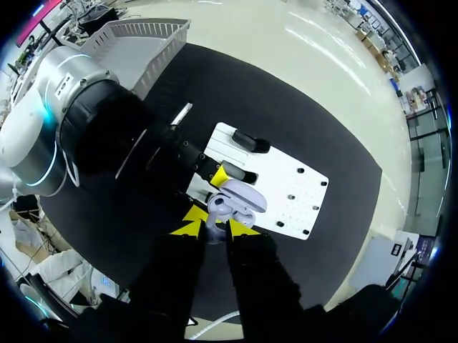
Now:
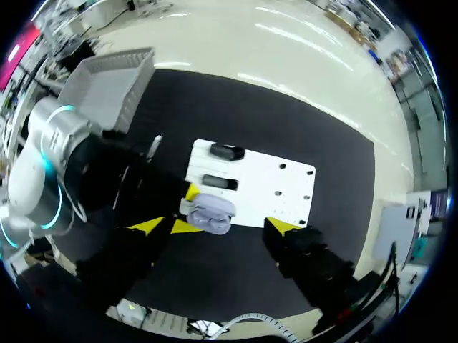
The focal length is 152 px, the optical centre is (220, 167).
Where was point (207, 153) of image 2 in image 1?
[228, 139]
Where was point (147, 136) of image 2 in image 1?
[164, 108]
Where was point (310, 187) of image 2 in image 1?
[321, 198]
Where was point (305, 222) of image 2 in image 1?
[308, 233]
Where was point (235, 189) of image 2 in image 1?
[253, 183]
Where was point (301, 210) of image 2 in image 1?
[308, 219]
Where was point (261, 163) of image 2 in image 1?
[281, 162]
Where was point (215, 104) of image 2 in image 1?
[243, 91]
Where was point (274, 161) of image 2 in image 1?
[294, 163]
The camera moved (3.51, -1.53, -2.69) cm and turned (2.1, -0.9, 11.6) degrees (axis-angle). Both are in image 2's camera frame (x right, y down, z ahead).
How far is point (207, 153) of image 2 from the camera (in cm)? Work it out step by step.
In image 1: (228, 139)
Lens distortion: small
With the camera's turn undone = (228, 139) rotated by (-2.1, 0.9, -11.6) degrees = (225, 143)
Disparity in x = 225 − 207 = 18 px
Pixels from centre = 225 − 220 = 5 px
Depth = (focal length × move right − pixels from centre × move ahead) ÷ disparity = (152 × 3.51 − 5 × (-2.69)) ÷ 18 = (533.52 − (-13.45)) ÷ 18 = 546.97 ÷ 18 = 30.4 cm
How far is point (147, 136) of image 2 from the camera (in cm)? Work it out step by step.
In image 1: (164, 108)
Lens distortion: too large to triangulate
Depth by eye ≈ 30.7 cm
